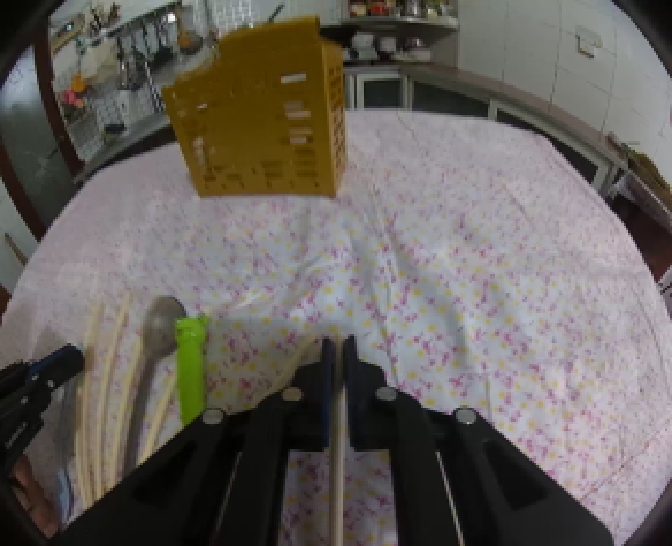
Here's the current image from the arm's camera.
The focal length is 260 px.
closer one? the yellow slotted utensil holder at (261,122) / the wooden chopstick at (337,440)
The wooden chopstick.
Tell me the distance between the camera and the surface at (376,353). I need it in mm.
131 millimeters.
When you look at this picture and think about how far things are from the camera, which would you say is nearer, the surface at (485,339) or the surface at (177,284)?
The surface at (485,339).
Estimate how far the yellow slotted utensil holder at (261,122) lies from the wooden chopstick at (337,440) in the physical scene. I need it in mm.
216 millimeters.
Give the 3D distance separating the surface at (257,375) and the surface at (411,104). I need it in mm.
1415 millimeters.
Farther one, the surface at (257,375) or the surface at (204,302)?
The surface at (204,302).
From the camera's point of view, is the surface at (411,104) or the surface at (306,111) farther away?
The surface at (411,104).
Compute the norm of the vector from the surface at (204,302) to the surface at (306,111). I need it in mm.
155 millimeters.
